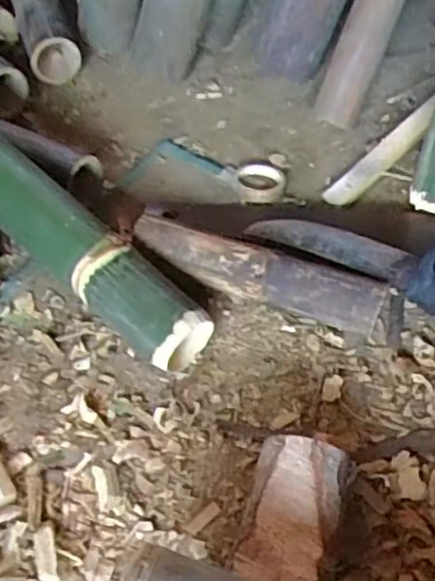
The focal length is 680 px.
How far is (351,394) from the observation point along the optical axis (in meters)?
0.578

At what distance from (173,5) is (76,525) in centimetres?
55.0

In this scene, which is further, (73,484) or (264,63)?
(264,63)

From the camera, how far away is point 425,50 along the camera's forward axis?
865mm

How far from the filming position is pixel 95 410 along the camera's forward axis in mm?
581

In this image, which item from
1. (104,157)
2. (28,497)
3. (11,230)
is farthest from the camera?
(104,157)

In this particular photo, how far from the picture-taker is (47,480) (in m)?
0.541

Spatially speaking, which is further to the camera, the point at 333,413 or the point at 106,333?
the point at 106,333

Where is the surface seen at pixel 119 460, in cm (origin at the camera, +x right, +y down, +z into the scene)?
(-8.1, 14.0, 55.0)

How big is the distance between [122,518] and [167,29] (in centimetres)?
54.0

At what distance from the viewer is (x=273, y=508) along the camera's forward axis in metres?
0.460

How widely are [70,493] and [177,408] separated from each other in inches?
4.41

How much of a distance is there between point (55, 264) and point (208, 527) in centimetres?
26.9

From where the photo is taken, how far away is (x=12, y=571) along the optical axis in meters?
0.482

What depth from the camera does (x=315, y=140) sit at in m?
0.793

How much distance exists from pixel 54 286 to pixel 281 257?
0.222 metres

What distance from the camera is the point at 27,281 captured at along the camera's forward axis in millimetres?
675

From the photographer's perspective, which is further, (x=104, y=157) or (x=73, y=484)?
(x=104, y=157)

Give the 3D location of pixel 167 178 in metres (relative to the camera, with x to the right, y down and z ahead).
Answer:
(-0.053, -0.118, 0.754)

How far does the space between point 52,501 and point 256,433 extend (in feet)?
0.569

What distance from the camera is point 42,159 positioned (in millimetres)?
704

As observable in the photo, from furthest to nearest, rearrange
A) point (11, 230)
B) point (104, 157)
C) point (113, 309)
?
point (104, 157), point (11, 230), point (113, 309)

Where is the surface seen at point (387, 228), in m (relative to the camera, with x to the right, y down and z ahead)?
(0.171, -0.061, 0.692)
